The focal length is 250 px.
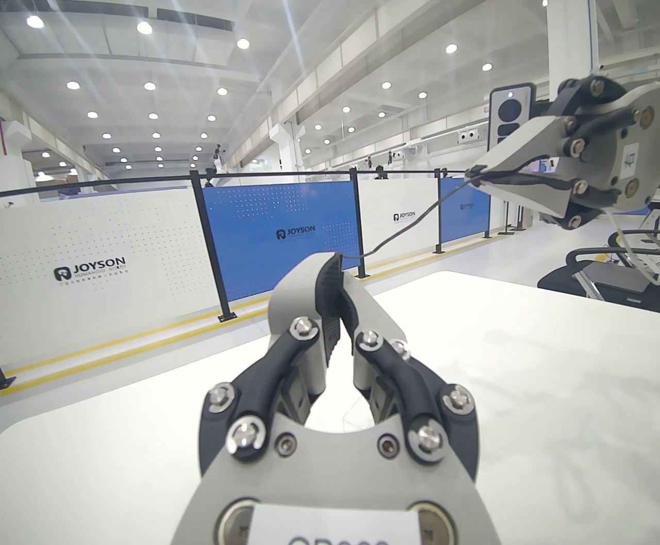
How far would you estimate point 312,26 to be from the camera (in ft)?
11.56

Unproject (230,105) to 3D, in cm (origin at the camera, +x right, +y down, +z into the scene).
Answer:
(-211.0, -336.7, 482.0)

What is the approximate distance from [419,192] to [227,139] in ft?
16.71

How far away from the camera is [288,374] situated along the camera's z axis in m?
0.08

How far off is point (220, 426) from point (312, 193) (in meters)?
2.50

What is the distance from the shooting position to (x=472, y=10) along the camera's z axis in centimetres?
335.7

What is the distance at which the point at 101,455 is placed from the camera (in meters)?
0.25

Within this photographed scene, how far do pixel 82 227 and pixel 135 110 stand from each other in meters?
4.29

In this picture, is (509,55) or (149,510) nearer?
(149,510)

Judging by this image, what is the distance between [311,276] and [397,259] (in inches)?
131.51

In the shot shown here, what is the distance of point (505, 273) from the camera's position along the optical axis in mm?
2432

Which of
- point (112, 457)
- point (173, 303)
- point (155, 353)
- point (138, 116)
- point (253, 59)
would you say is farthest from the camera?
point (138, 116)

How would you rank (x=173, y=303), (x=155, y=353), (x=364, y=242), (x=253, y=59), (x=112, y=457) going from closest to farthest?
(x=112, y=457)
(x=155, y=353)
(x=173, y=303)
(x=364, y=242)
(x=253, y=59)

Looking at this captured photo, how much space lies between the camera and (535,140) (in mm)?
120

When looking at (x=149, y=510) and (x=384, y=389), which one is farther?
(x=149, y=510)

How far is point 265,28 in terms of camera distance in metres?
3.34

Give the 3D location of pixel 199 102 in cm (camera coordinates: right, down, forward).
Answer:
(-259.3, -322.9, 451.2)

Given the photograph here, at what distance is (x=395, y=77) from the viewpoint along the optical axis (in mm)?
4640

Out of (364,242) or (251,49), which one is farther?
(251,49)

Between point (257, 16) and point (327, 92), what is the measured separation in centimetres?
205.8

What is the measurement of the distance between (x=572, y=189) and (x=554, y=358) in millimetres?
335

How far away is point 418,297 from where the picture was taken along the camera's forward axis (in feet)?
1.99

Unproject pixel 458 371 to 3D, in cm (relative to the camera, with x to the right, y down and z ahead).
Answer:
(17.3, 13.9, 34.2)
